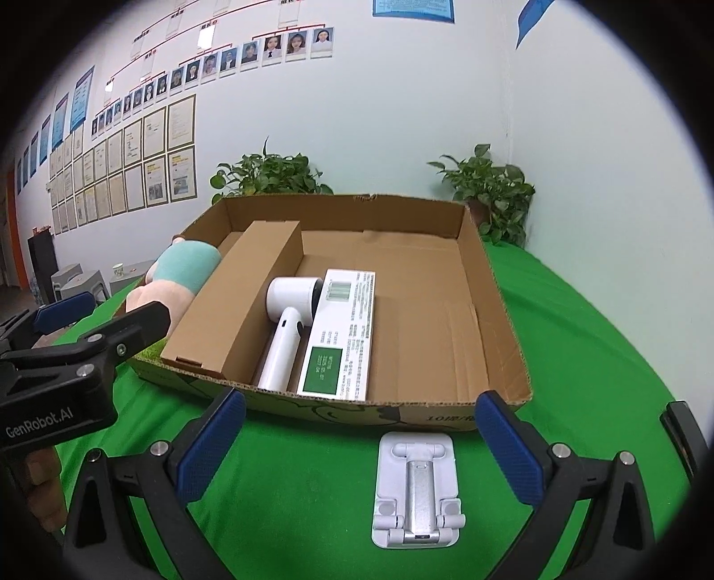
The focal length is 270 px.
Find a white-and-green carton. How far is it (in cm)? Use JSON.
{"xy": [343, 333], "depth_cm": 26.6}
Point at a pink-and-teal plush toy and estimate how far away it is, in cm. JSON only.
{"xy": [183, 271], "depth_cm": 26.6}
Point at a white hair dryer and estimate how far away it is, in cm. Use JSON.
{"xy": [287, 326], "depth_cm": 26.9}
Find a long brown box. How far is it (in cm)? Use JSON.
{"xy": [242, 303], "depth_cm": 25.8}
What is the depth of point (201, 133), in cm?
105.2
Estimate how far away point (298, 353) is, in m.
0.290
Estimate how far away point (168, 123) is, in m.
1.004
